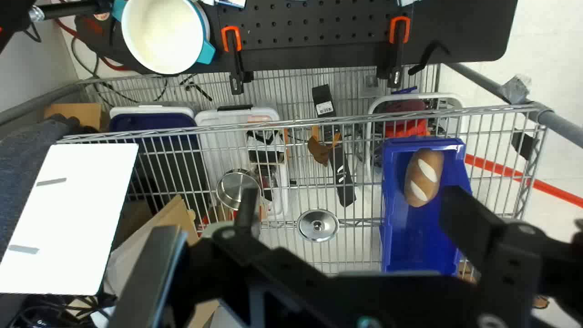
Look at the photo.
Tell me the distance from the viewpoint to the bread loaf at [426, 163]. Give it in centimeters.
~60.9 cm

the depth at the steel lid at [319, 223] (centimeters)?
~74.9 cm

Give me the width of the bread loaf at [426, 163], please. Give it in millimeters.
~62 mm

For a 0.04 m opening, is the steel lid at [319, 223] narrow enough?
No

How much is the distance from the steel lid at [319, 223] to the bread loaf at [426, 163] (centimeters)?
~26.8 cm

